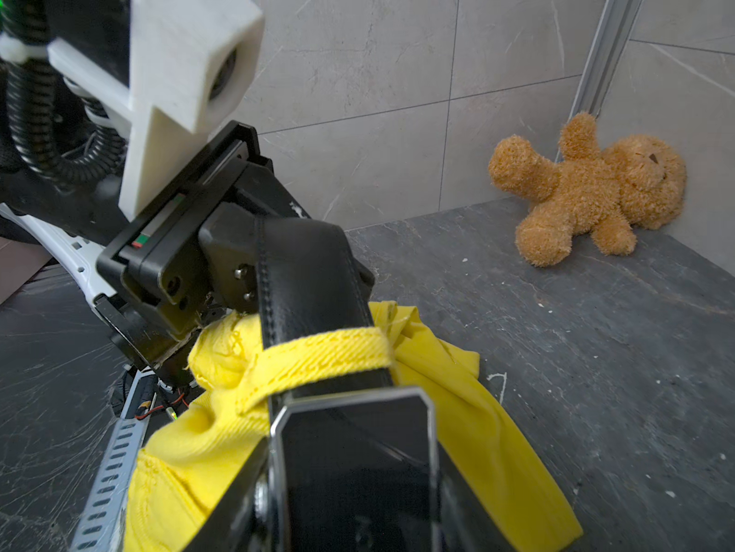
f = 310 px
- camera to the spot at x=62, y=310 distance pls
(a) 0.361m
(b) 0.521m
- (b) 0.521m
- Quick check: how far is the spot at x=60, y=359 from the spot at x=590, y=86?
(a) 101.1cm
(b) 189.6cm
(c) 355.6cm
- (a) 101.1cm
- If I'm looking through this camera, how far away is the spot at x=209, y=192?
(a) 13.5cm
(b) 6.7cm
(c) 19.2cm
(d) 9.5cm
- (a) 13.5cm
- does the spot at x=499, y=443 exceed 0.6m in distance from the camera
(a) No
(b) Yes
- (a) No
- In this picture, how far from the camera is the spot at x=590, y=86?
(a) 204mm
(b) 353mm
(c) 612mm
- (c) 612mm
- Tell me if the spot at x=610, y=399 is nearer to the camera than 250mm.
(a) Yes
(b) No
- (b) No
